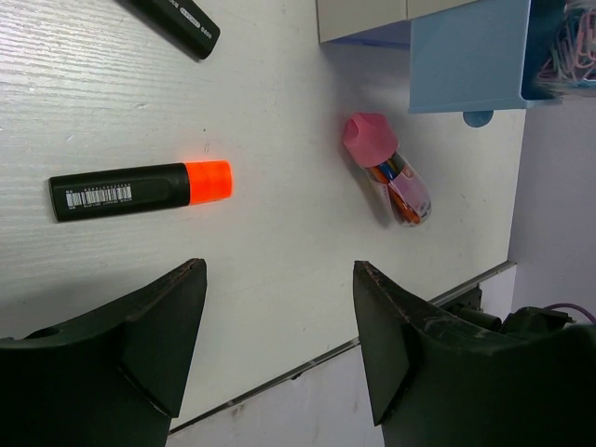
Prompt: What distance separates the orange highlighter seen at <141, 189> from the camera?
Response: 21.1 centimetres

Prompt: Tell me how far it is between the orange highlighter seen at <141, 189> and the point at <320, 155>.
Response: 16.5 centimetres

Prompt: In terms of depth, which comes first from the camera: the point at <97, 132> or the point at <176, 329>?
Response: the point at <176, 329>

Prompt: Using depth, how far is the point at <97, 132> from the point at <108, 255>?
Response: 7.1 centimetres

